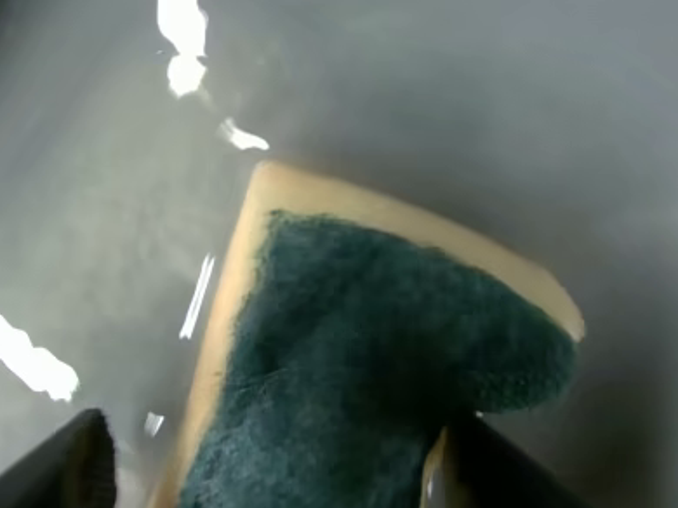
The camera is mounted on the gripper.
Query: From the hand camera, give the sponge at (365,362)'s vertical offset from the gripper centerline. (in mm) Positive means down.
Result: -21
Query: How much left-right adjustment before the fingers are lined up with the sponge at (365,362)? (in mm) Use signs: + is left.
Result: -13
